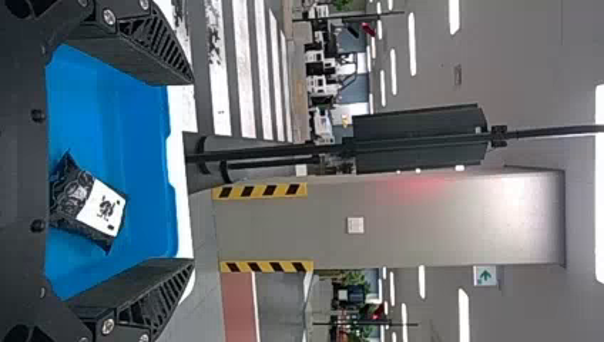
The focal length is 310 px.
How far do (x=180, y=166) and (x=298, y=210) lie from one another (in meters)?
1.863

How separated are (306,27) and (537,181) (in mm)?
5955

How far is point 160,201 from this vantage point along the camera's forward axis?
0.500 meters

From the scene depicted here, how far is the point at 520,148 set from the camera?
9.141 feet

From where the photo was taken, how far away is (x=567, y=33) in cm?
217.0

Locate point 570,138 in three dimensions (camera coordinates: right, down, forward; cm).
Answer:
(185.9, -21.7, 216.3)

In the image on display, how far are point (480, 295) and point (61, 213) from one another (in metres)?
4.416

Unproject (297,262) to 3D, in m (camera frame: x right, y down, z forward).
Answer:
(-0.081, 0.763, 2.527)

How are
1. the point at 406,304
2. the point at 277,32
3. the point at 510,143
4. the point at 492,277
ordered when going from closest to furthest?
the point at 510,143, the point at 492,277, the point at 277,32, the point at 406,304

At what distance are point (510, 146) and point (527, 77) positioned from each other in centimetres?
65.3

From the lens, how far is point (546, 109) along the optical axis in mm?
2425

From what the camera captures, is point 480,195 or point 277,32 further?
point 277,32

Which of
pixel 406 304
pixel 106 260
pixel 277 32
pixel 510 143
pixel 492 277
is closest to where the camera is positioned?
pixel 106 260

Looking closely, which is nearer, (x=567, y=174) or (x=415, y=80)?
(x=567, y=174)

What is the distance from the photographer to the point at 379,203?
242.3cm

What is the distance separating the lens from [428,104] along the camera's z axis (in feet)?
18.782

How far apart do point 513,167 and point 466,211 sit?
0.942 metres

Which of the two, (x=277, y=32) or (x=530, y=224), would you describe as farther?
(x=277, y=32)

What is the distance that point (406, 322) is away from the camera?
24.896 feet

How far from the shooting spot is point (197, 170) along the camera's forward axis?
2.381 meters

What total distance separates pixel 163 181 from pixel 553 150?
9.263 feet

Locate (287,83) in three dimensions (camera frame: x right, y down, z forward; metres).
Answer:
(-0.410, -1.784, 6.394)

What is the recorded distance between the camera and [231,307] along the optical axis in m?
2.745
